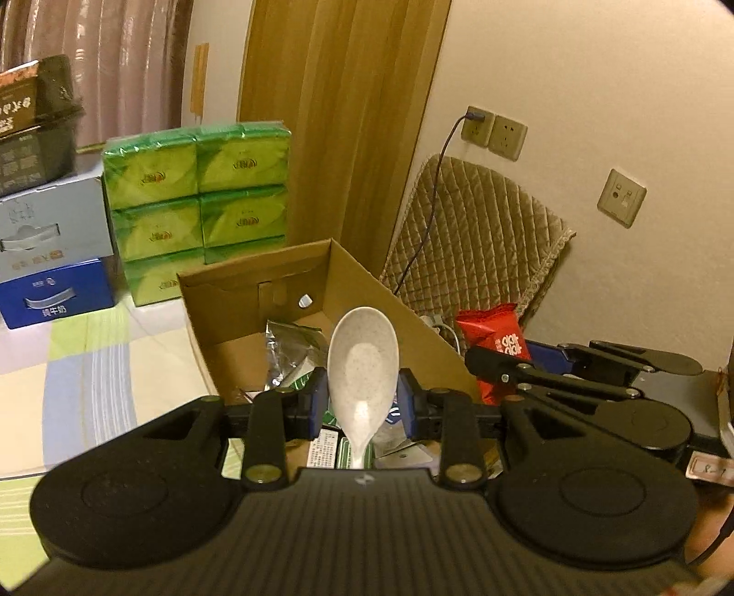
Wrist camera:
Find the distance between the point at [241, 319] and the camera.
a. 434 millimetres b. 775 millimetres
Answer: a. 434 millimetres
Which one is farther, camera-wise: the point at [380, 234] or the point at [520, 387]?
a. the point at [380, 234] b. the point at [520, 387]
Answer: a. the point at [380, 234]
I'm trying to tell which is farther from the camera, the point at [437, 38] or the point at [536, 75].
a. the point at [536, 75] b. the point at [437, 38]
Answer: b. the point at [437, 38]
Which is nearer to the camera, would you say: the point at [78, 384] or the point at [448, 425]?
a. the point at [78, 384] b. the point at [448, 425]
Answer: b. the point at [448, 425]
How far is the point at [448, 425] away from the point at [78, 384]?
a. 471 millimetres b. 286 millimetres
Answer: a. 471 millimetres
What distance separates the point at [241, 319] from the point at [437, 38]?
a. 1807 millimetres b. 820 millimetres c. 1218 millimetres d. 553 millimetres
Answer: b. 820 millimetres
